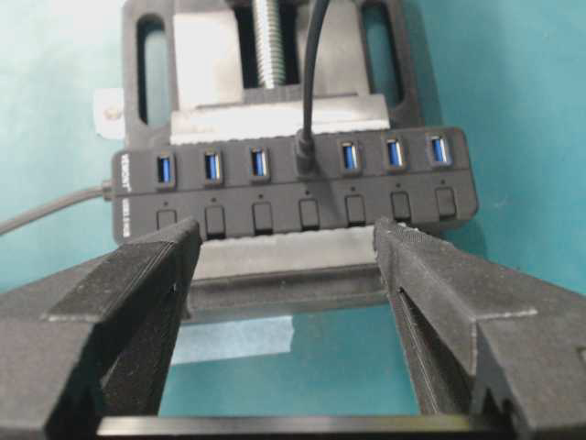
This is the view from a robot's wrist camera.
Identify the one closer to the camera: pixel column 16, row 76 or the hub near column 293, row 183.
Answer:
Between pixel column 16, row 76 and the hub near column 293, row 183, the lens is nearest to the hub near column 293, row 183.
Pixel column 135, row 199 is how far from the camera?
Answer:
Judging by eye, pixel column 135, row 199 is 26.2 centimeters from the camera.
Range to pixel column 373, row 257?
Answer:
From the viewpoint of this photo, pixel column 373, row 257 is 26.0 centimeters away.
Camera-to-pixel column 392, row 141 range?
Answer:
The range from the camera to pixel column 392, row 141 is 27.7 centimeters.
